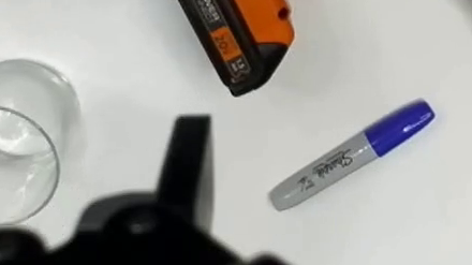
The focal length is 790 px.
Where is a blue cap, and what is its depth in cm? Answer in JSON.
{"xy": [403, 121], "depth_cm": 56.0}
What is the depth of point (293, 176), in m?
0.59
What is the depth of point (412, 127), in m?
0.56
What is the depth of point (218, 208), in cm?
59.4
